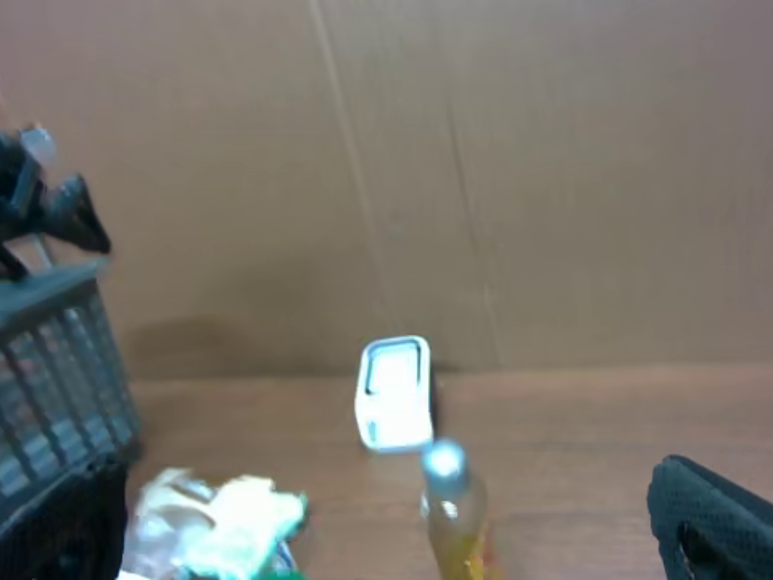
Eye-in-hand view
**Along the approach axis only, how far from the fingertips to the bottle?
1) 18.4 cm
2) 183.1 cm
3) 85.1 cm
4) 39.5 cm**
1) 18.4 cm

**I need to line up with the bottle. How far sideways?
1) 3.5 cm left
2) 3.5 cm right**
2) 3.5 cm right

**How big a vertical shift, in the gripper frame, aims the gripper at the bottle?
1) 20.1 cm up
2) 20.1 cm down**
2) 20.1 cm down

